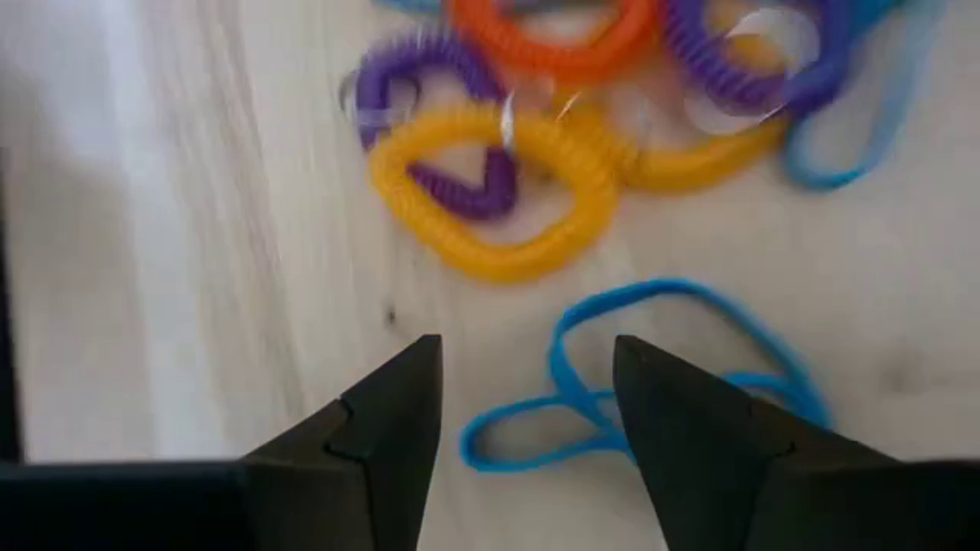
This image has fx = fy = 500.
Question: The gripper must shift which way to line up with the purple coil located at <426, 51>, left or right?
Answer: Should be left.

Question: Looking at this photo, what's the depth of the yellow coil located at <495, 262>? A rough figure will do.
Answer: The depth is 0.12 m.

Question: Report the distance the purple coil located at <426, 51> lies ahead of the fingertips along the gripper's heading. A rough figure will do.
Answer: 0.05 m.

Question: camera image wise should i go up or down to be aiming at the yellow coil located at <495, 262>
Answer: It's up.

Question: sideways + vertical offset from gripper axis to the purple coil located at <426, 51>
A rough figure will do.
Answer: It's 0.03 m to the left and 0.06 m up.

